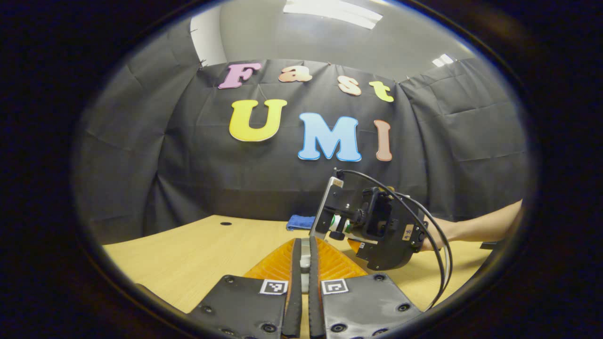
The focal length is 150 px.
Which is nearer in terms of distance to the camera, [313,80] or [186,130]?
[186,130]

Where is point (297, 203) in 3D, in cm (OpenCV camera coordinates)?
(-2.2, 18.2, 79.3)

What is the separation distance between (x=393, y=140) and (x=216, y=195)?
1.201 meters

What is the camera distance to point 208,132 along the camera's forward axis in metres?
0.787

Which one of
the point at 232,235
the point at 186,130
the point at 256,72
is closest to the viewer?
the point at 232,235

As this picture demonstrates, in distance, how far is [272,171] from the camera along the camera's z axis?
79.9 centimetres

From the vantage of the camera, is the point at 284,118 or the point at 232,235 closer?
the point at 232,235

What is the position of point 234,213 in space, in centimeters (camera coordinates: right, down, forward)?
(-38.8, 26.2, 77.5)

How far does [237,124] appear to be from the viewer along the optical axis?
808 mm

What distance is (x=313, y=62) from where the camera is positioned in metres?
0.922

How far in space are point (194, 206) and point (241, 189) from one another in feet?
1.205

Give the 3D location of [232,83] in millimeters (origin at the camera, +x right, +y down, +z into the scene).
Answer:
(-514, -762, 842)

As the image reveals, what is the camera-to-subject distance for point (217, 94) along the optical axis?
0.820 metres

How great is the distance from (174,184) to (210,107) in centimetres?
64.5

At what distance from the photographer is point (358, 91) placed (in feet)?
2.975

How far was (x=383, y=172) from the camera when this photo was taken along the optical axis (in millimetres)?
846

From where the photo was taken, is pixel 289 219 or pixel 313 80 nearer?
pixel 289 219

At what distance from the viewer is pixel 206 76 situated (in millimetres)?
824

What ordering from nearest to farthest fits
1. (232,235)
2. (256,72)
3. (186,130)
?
(232,235) < (186,130) < (256,72)

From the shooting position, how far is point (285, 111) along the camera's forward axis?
844 millimetres

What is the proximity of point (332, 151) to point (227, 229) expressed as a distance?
712mm

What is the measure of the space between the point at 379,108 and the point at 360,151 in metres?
0.448

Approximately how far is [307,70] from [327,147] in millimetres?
737
